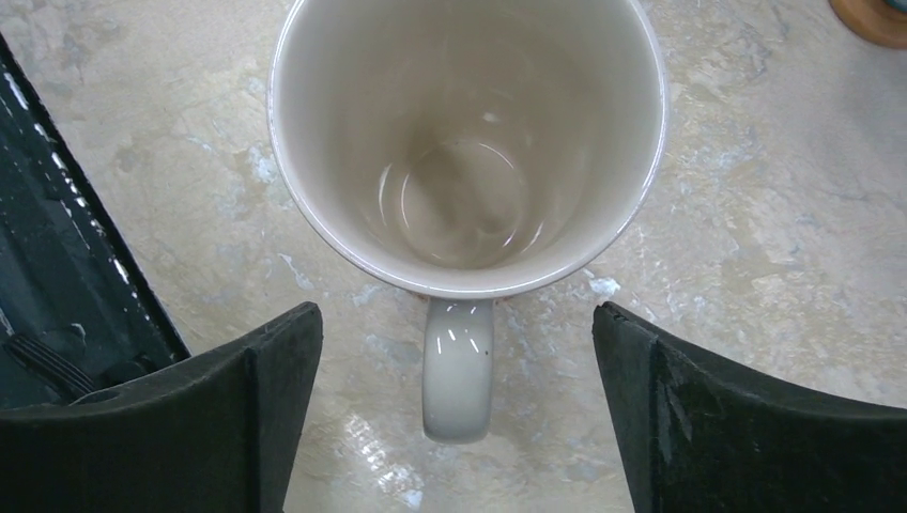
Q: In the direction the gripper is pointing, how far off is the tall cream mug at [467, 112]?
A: Around 9.7 centimeters.
